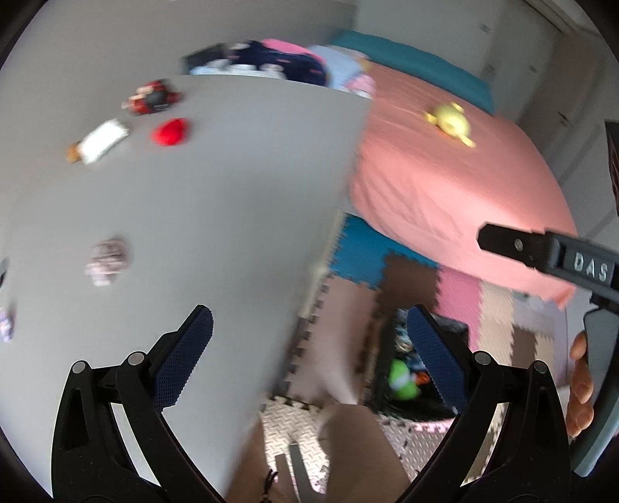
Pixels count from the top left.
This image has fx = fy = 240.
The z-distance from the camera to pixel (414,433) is 0.67 metres.
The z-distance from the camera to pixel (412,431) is 0.67 metres.
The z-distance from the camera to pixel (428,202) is 0.81 metres.
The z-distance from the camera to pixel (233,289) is 0.17 metres.
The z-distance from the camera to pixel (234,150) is 0.26 metres.
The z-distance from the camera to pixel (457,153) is 0.83 metres.
